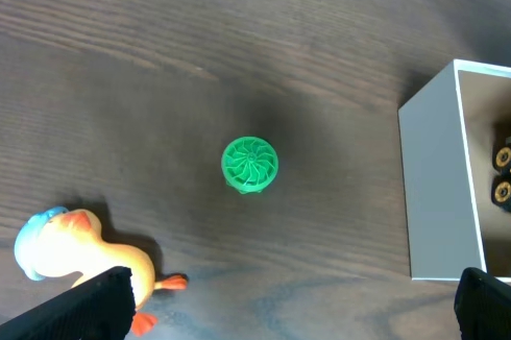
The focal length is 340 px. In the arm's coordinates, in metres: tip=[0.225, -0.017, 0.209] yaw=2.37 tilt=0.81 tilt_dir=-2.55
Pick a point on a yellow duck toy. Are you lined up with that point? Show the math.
Yellow duck toy: pixel (62, 247)
Spot straight below the gripper: (236, 283)
Gap right in the picture ≈ -0.129 m
Gap up in the picture ≈ 0.022 m
Picture right, in the arm's axes = (cos(yaw), sin(yaw)) = (cos(2.37), sin(2.37)) = (-0.717, 0.697)
Picture up, in the arm's axes = (-sin(yaw), cos(yaw)) = (-0.697, -0.717)
Move = gap right × picture right + gap up × picture up = -0.129 × (-0.717, 0.697) + 0.022 × (-0.697, -0.717) = (0.077, -0.106) m
Target = tip + move = (0.225, -0.017) + (0.077, -0.106) = (0.302, -0.123) m
Distance to move = √(0.077² + (-0.106)²) = 0.131 m
Lined up (within 0.02 m)? 0.131 ≥ 0.02, so no
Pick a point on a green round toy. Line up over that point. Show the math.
Green round toy: pixel (249, 161)
Spot straight below the gripper: (236, 283)
Gap right in the picture ≈ 0.004 m
Gap up in the picture ≈ 0.104 m
Picture right, in the arm's axes = (cos(yaw), sin(yaw)) = (cos(2.37), sin(2.37)) = (-0.717, 0.697)
Picture up, in the arm's axes = (-sin(yaw), cos(yaw)) = (-0.697, -0.717)
Move = gap right × picture right + gap up × picture up = 0.004 × (-0.717, 0.697) + 0.104 × (-0.697, -0.717) = (-0.075, -0.072) m
Target = tip + move = (0.225, -0.017) + (-0.075, -0.072) = (0.150, -0.089) m
Distance to move = √((-0.075)² + (-0.072)²) = 0.104 m
Already lined up (within 0.02 m)? 0.104 ≥ 0.02, so no
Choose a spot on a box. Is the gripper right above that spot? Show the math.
Box: pixel (481, 101)
Spot straight below the gripper: (236, 283)
Gap right in the picture ≈ 0.234 m
Gap up in the picture ≈ 0.177 m
Picture right, in the arm's axes = (cos(yaw), sin(yaw)) = (cos(2.37), sin(2.37)) = (-0.717, 0.697)
Picture up, in the arm's axes = (-sin(yaw), cos(yaw)) = (-0.697, -0.717)
Move = gap right × picture right + gap up × picture up = 0.234 × (-0.717, 0.697) + 0.177 × (-0.697, -0.717) = (-0.291, 0.036) m
Target = tip + move = (0.225, -0.017) + (-0.291, 0.036) = (-0.066, 0.019) m
Distance to move = √((-0.291)² + 0.036²) = 0.293 m
Lined up (within 0.02 m)? 0.293 ≥ 0.02, so no
